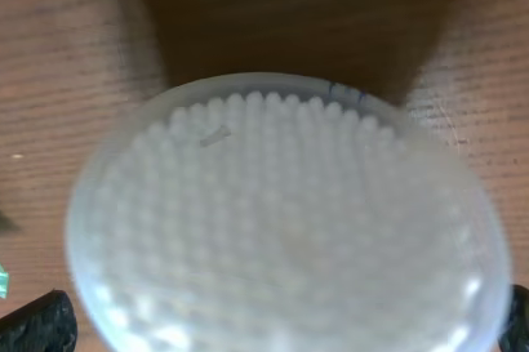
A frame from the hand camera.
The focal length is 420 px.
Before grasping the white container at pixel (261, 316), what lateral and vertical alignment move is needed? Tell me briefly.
Translate 3 mm to the left and 19 mm up.
